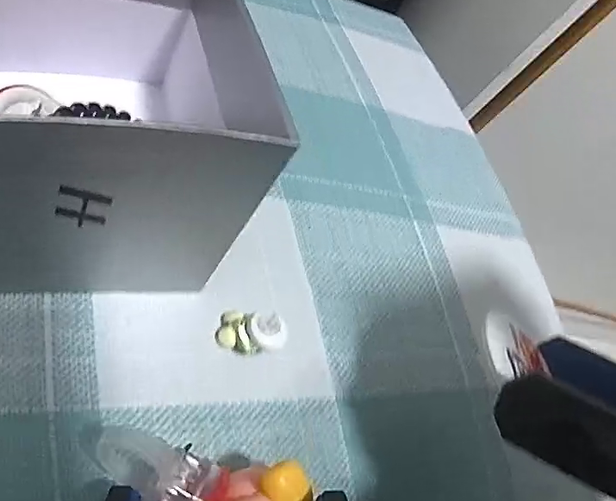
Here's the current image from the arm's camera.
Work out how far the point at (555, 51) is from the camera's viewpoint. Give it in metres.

Around 0.376 m.

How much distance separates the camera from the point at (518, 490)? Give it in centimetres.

Estimated at 17.6 cm.

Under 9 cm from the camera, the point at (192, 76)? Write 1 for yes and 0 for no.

0

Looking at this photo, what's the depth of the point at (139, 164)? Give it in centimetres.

Its depth is about 10.1 cm.

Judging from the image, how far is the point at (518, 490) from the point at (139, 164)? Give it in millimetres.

Around 172 mm.

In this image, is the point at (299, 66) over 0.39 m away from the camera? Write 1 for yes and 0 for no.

0

